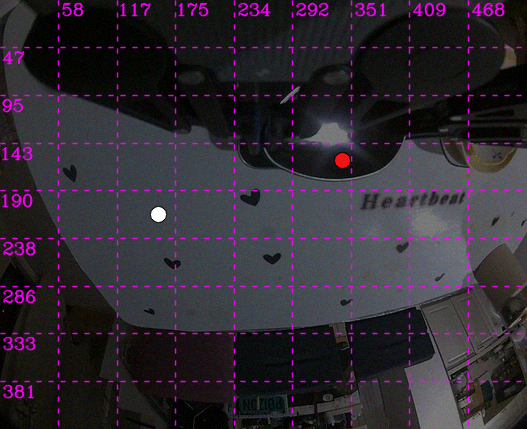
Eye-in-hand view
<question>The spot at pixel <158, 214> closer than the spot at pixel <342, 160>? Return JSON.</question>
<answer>{"estimate": false}</answer>
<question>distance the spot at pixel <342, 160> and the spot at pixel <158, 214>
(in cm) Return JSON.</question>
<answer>{"estimate_cm": 26.5}</answer>
